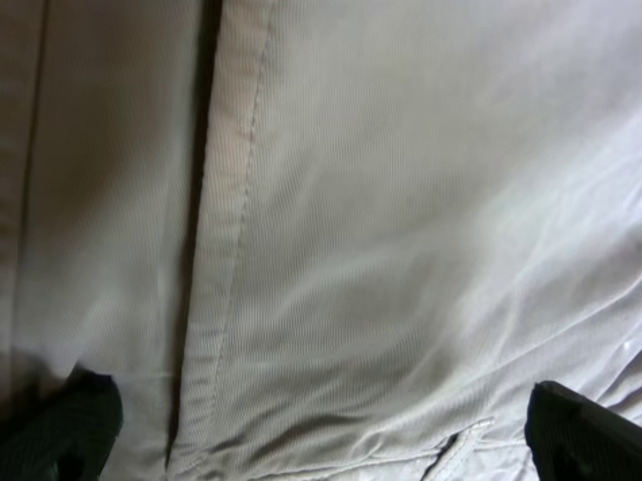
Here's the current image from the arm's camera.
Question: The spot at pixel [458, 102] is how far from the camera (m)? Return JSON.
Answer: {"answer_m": 0.098}

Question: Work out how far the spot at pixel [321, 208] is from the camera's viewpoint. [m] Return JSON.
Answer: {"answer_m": 0.095}

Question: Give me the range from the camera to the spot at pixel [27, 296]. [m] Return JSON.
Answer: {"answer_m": 0.079}

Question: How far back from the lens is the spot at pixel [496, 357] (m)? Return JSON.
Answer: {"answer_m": 0.150}

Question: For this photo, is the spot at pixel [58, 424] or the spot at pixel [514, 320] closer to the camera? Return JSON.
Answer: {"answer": "spot at pixel [58, 424]"}

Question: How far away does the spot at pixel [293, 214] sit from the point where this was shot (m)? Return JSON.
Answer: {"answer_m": 0.093}

